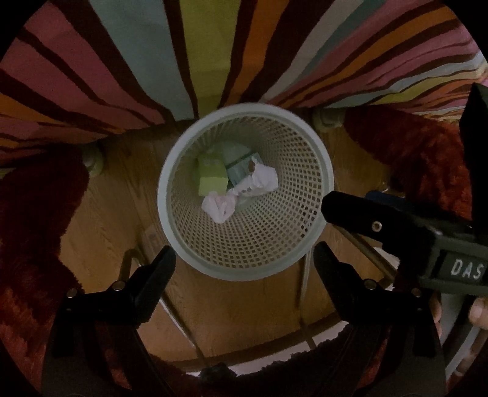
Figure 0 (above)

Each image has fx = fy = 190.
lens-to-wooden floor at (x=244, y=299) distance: 0.571 m
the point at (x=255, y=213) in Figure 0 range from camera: 0.419 m
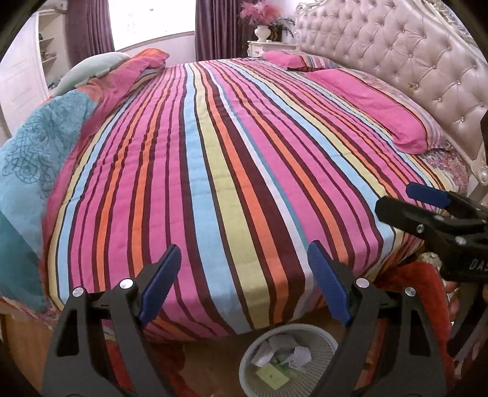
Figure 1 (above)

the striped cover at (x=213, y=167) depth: 0.314 m
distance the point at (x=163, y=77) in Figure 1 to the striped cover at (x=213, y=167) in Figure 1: 0.929 m
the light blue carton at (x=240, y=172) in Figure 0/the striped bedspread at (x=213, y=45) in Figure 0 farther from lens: The light blue carton
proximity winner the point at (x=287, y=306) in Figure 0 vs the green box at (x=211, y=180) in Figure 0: The green box at (x=211, y=180) in Figure 0
